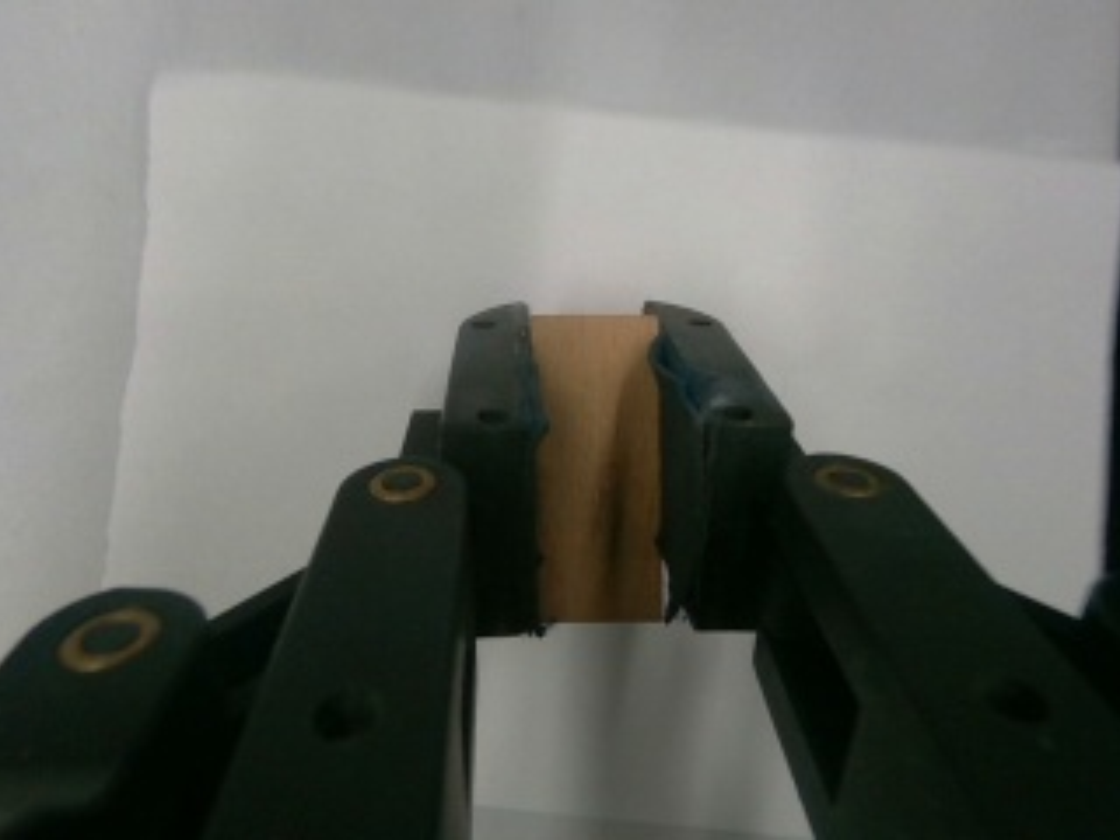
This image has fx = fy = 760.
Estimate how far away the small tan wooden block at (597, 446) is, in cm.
9.8
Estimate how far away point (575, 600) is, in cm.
9.7
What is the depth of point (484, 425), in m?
0.076
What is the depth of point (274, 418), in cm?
11.3
